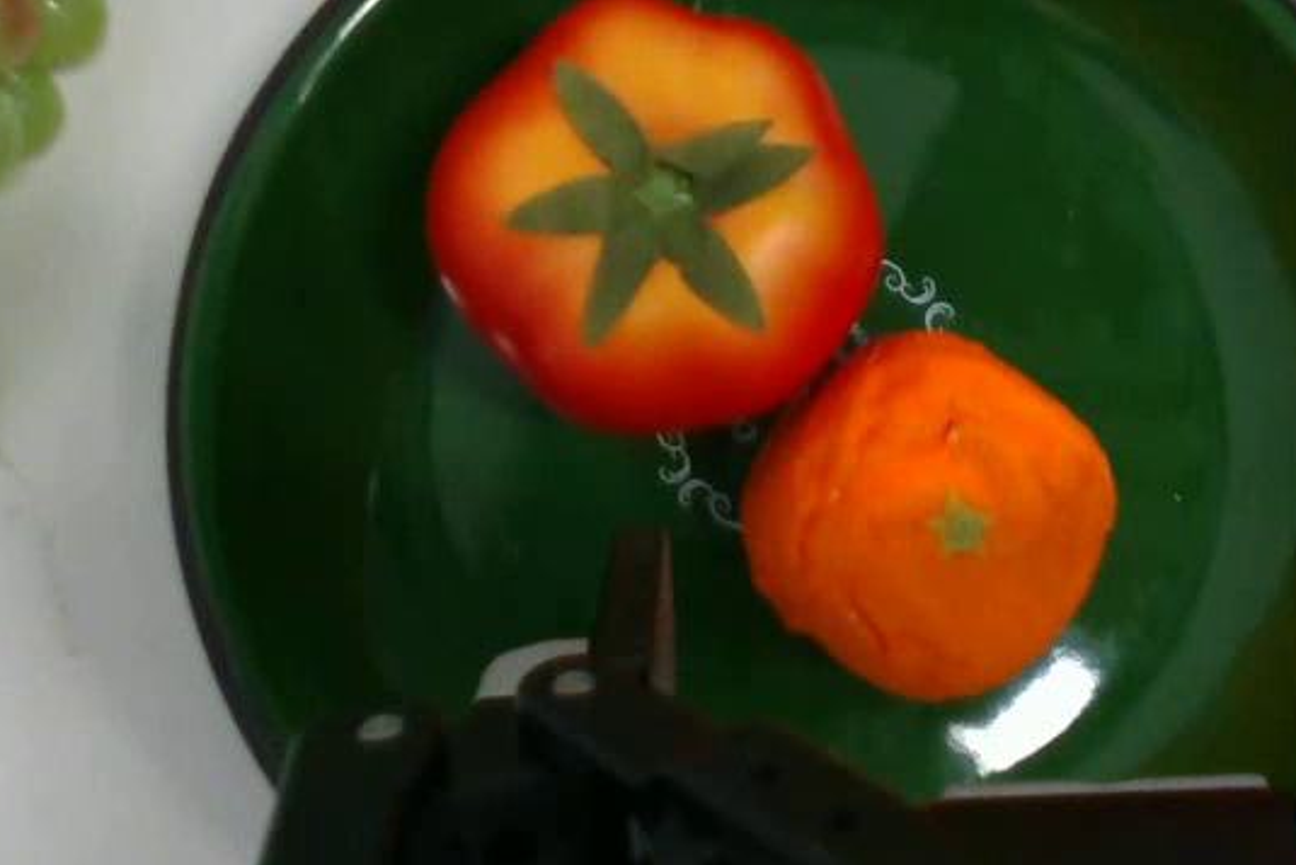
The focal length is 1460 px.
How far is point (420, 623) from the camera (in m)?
0.261
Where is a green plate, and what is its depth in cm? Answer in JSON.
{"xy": [1147, 190], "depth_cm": 28.3}
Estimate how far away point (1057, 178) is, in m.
0.283
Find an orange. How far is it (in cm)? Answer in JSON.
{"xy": [931, 507], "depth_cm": 22.8}
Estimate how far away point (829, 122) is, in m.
0.240
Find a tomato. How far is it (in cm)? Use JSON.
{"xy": [657, 233], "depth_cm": 22.6}
